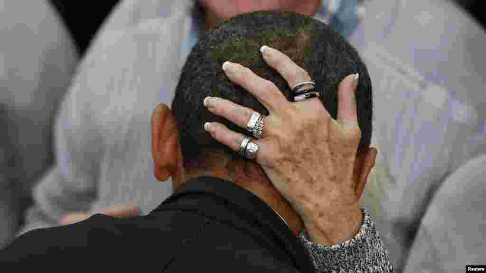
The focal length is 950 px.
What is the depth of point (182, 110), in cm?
80.9
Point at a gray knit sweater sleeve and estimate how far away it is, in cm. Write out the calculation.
Pixel: (351, 251)
Endpoints: (310, 254), (386, 250)
Size in pixels = √((386 − 310)² + (254 − 250)²) = 76 px
True size ≈ 6.3 cm
Depth = focal length × true size / size in pixels = 950 × 6.3 / 76 = 78.8 cm
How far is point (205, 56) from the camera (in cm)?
79.0
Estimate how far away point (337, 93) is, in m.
0.790
